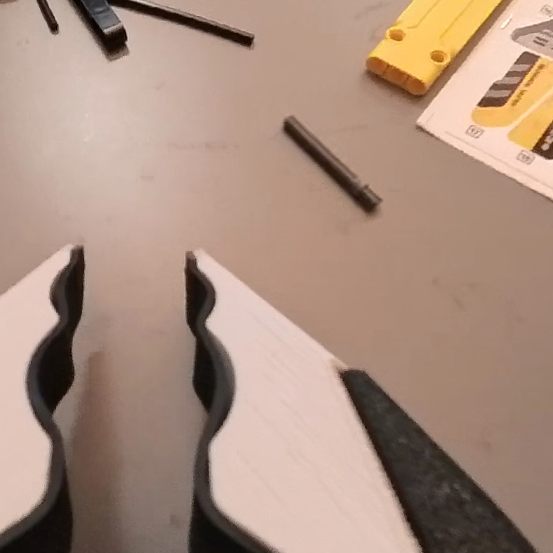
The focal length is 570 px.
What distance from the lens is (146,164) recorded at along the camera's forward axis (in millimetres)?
190

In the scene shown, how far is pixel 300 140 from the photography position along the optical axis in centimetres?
20.1

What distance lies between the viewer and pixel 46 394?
0.303 feet

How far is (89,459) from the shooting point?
5.79 inches

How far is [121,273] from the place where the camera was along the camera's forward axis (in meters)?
0.172

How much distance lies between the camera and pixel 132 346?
0.163 m

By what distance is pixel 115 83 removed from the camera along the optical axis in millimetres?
203

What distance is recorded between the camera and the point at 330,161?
0.198 meters

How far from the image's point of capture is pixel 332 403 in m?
0.092
